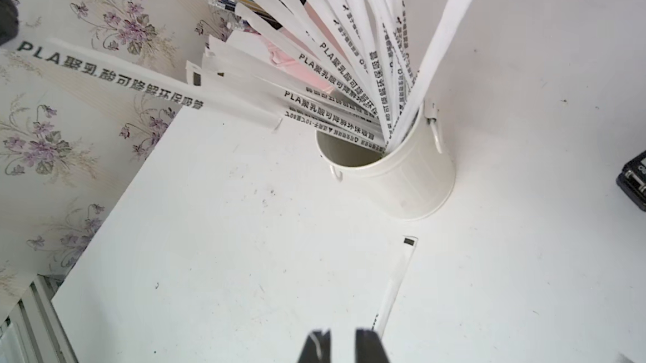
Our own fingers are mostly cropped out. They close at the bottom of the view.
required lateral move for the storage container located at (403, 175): Right
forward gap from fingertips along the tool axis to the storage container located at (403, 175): 191 mm
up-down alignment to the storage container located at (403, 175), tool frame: Down: 70 mm
